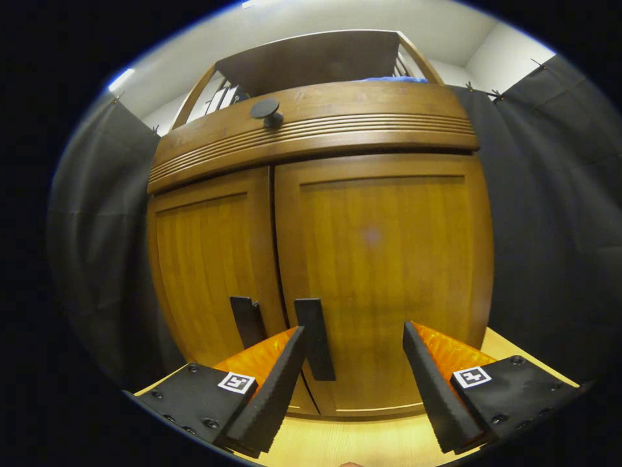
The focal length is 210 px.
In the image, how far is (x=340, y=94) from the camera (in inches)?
9.17

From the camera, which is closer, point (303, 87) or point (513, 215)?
point (303, 87)

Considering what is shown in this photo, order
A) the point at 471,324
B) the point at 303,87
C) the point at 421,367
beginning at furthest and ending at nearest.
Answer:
1. the point at 303,87
2. the point at 471,324
3. the point at 421,367

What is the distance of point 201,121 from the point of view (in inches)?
11.21

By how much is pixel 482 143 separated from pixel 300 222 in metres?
1.025

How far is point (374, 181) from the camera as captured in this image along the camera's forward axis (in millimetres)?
219

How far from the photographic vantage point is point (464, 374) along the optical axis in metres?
0.053

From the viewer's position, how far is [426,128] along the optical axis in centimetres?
20.0

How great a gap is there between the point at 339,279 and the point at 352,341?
96 mm

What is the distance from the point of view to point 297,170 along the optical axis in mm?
238

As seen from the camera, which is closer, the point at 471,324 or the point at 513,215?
the point at 471,324

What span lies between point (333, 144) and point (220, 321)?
31.0 centimetres

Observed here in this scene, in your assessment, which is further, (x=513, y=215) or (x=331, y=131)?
(x=513, y=215)

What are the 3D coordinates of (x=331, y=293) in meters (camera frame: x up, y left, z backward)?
(-0.079, -0.022, -0.229)

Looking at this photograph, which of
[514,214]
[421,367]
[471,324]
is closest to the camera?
[421,367]

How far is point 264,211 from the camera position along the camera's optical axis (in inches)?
9.62

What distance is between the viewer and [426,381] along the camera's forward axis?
0.224 feet

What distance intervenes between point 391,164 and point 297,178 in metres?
0.111

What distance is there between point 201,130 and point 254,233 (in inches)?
9.47

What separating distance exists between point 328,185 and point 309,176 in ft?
0.086

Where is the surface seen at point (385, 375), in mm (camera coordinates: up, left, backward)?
(-229, -93, -213)

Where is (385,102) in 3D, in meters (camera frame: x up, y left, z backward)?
(0.206, -0.090, -0.218)

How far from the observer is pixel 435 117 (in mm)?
199
